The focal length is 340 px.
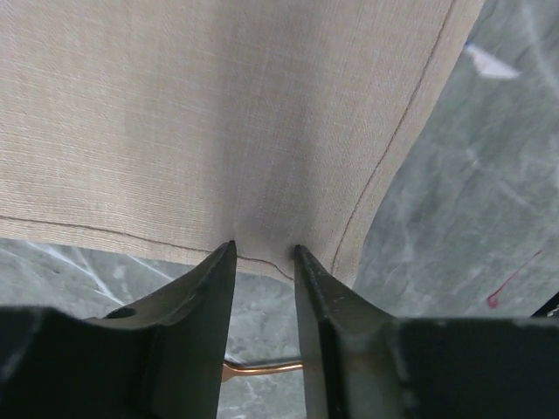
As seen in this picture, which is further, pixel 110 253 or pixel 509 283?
pixel 509 283

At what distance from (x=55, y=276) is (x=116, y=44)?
0.112m

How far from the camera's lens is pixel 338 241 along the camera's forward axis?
15.6 cm

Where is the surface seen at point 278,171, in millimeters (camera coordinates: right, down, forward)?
(0, -16, 138)

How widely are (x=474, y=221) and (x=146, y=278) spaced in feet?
0.511

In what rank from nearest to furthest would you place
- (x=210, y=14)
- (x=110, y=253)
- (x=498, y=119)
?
(x=210, y=14), (x=498, y=119), (x=110, y=253)

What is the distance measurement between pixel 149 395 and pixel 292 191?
0.314 ft

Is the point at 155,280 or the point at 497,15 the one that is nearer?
the point at 497,15

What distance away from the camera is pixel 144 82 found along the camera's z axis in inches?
4.64

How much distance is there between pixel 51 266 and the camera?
0.515 ft

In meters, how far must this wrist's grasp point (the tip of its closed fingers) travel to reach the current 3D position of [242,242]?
0.012

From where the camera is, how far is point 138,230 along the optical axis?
0.149 meters

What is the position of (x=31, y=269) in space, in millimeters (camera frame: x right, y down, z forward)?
(-115, 27, 157)

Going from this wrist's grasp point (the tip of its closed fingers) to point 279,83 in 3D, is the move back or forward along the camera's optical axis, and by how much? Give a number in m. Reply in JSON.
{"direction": "back", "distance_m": 0.029}

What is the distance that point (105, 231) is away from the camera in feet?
0.487

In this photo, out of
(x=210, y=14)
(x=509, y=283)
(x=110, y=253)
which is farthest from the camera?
(x=509, y=283)

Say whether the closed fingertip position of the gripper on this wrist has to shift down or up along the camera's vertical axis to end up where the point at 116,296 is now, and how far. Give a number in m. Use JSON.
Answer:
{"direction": "down", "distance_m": 0.024}

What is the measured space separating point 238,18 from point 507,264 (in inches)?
6.58

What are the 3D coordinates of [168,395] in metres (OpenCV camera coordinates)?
(-0.022, 0.037, 0.068)

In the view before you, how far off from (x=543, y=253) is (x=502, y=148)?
0.068 m

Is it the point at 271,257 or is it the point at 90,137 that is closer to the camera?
the point at 90,137

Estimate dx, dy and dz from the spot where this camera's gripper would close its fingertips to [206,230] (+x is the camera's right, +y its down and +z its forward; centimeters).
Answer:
(-2.6, -0.9, 0.1)

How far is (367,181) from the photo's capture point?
0.465 ft

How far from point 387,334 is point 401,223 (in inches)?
5.00

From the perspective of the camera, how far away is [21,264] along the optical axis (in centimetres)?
15.6

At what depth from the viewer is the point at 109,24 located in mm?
108

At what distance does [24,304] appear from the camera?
0.173 meters
